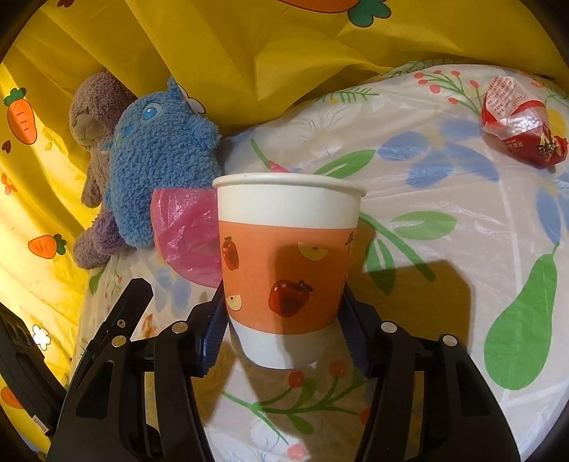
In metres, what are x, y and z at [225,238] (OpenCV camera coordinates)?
(-0.024, 0.002, 0.089)

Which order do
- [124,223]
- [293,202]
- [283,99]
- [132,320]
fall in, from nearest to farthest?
[293,202] < [132,320] < [283,99] < [124,223]

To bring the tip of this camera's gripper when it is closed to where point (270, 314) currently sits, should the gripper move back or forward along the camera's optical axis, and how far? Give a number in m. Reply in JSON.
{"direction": "back", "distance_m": 0.044}

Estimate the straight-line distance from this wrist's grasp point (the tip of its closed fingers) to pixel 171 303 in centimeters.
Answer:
13.5

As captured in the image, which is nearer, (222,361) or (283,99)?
(222,361)

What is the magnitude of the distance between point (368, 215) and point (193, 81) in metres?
0.210

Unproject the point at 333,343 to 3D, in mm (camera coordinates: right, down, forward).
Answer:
(30, 65, 115)

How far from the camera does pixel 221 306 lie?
97mm

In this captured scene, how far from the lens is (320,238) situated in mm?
80

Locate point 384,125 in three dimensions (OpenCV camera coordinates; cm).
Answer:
(9.1, -9.6, 16.4)

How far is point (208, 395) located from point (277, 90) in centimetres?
27.8

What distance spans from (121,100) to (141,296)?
36.9 cm

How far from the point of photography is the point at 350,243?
3.68 inches

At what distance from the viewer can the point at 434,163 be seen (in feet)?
0.429

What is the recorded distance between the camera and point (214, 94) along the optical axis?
187 mm

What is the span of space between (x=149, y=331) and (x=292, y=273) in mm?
211

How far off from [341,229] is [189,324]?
73 mm

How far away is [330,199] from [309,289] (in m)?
0.035

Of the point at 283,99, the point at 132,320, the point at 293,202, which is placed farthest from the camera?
the point at 283,99

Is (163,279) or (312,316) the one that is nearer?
(312,316)

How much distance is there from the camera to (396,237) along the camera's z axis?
126 millimetres

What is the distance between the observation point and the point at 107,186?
0.798ft

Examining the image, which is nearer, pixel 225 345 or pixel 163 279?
pixel 225 345

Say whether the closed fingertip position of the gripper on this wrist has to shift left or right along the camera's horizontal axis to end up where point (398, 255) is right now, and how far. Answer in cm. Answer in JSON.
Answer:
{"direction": "right", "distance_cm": 6.9}

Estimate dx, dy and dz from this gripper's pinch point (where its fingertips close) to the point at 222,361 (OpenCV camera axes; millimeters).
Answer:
(-46, 60, 12)

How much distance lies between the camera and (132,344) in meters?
0.066

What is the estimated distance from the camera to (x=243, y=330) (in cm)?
9.2
